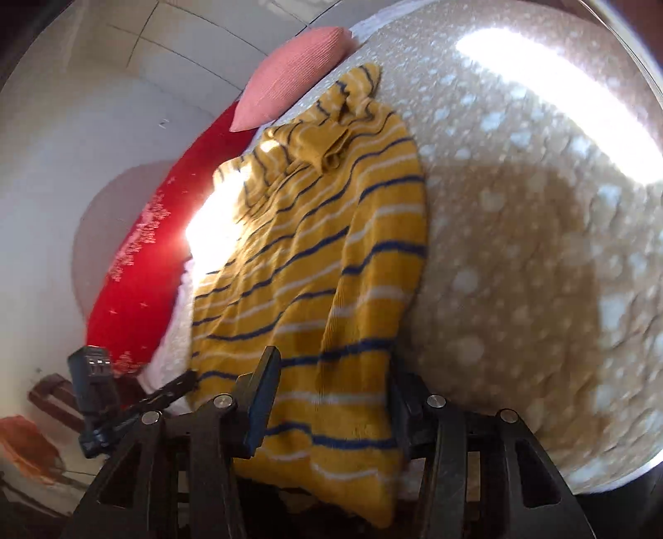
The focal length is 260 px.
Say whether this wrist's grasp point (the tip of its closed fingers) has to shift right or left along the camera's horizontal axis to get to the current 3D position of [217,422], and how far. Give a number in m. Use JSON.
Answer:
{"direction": "left", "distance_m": 0.033}

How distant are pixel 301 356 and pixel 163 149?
7.080 ft

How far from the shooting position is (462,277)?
0.094m

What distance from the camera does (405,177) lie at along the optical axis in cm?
13.2

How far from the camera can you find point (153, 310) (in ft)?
1.959

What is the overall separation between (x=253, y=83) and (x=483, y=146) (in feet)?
2.198

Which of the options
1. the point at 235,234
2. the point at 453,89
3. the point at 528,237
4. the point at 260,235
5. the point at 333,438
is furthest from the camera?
the point at 235,234

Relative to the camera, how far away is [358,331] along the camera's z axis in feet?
0.361

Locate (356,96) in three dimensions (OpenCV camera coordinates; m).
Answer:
(0.034, -0.214, 0.229)

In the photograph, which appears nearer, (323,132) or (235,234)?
(323,132)

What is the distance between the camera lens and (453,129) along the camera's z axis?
0.121 m

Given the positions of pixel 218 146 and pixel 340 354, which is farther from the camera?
pixel 218 146

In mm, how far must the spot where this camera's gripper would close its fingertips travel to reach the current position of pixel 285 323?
35

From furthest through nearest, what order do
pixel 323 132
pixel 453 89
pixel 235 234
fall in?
1. pixel 235 234
2. pixel 323 132
3. pixel 453 89

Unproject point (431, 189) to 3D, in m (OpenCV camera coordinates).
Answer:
(0.056, -0.051, 0.121)

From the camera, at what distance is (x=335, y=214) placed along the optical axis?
0.175 meters

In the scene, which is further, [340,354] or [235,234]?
[235,234]

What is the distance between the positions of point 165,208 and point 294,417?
72.1cm

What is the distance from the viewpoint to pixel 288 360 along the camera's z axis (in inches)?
5.39

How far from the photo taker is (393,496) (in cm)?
7.6

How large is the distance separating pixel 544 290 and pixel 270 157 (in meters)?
0.309

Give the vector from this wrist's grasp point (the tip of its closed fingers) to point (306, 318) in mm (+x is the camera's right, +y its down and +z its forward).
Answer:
(-12, -18, 13)

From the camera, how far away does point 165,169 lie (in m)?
1.486

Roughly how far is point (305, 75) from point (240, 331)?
0.613 metres

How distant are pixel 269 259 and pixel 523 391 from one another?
0.207 metres

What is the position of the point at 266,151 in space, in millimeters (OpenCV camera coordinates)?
(-75, -169, 283)

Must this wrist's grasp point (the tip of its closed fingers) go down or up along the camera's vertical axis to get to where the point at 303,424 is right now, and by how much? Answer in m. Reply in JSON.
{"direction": "down", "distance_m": 0.033}
